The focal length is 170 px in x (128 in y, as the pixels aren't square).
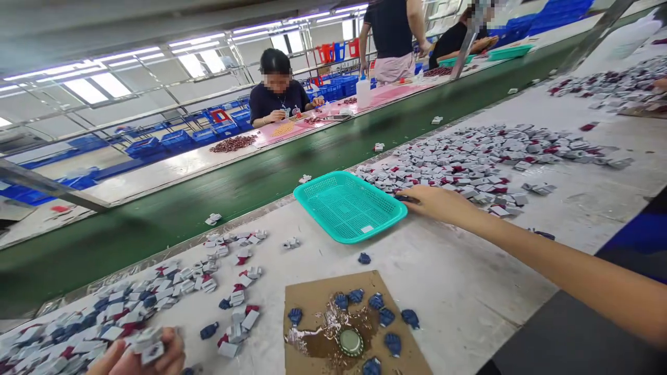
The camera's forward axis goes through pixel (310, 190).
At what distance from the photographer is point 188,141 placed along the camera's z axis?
354.2cm

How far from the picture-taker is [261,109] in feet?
3.672

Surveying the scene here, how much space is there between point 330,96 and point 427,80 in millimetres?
3137

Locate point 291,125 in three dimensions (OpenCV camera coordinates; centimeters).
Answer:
(-11.2, -50.7, 97.0)

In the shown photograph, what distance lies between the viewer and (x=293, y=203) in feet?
1.424

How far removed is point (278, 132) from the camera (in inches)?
35.76

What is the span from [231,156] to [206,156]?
0.638ft

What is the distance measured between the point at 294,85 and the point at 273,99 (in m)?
0.168

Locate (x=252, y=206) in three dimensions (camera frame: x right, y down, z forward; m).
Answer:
(-0.167, 0.062, 0.478)

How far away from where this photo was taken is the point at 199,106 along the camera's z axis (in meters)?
4.633

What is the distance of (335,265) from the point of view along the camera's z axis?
0.289 m

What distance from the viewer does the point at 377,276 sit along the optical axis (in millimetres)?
262

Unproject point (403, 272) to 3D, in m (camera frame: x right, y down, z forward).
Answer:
(0.146, 0.172, 0.259)

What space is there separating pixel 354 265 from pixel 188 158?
3.609 feet

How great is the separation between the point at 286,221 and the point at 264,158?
0.467m

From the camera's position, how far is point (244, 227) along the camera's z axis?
15.74 inches

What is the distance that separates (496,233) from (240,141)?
1.034 m

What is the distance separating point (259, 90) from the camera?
991 mm
